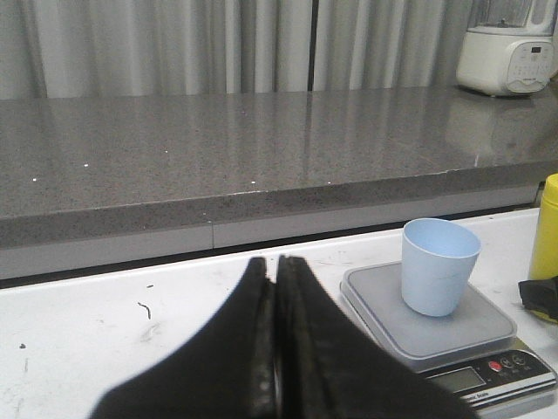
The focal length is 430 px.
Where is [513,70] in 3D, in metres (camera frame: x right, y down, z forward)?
(0.614, -0.314, 1.131)

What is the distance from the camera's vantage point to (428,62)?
4.317 ft

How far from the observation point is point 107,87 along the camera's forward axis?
110.4 centimetres

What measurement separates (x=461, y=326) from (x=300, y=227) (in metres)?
0.268

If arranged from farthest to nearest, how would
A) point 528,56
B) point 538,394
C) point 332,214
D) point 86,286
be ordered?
1. point 528,56
2. point 332,214
3. point 86,286
4. point 538,394

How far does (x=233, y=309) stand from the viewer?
0.301 ft

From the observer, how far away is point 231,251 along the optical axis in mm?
628

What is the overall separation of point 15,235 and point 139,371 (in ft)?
0.772

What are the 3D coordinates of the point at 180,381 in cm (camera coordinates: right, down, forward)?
(-1.4, 2.7, 6.1)

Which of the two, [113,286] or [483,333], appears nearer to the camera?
[483,333]

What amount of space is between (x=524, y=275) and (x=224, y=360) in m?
0.632

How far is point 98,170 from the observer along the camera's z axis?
25.18 inches

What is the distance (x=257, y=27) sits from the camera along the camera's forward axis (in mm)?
1131

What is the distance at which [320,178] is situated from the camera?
635 mm

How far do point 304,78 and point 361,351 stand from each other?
1198 millimetres

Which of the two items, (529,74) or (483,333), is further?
(529,74)

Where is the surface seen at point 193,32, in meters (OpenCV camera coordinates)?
(-0.215, -0.391, 1.069)

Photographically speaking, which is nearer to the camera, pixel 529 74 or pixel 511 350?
pixel 511 350

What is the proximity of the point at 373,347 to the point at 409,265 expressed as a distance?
386 mm

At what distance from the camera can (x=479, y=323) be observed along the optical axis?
448mm

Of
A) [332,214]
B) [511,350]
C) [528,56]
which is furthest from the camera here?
[528,56]

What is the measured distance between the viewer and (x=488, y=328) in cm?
44.3

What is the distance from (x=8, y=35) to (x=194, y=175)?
68.0 centimetres
